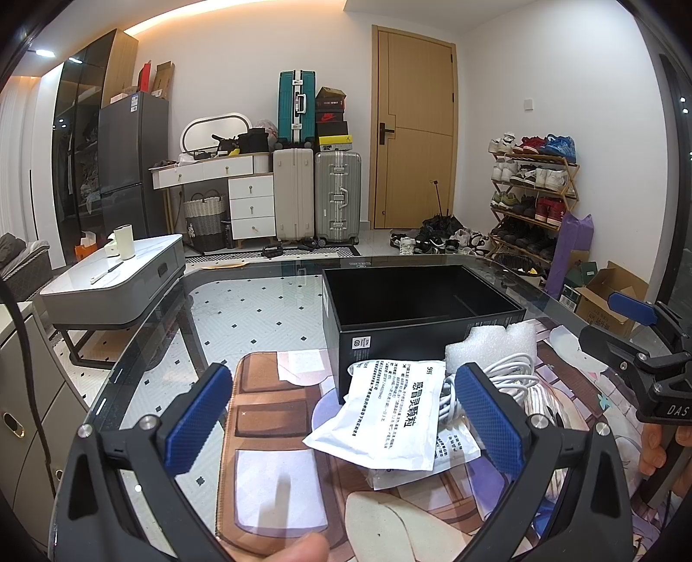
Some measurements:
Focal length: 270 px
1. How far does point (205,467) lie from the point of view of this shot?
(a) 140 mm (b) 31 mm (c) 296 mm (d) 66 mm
a
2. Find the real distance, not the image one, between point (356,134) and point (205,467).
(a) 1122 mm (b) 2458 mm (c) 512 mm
b
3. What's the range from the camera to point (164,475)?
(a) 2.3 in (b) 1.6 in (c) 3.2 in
b
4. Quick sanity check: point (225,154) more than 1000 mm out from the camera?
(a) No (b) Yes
b
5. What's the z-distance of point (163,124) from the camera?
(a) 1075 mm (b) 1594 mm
b
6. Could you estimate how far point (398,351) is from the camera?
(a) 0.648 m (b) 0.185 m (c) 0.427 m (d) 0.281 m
b
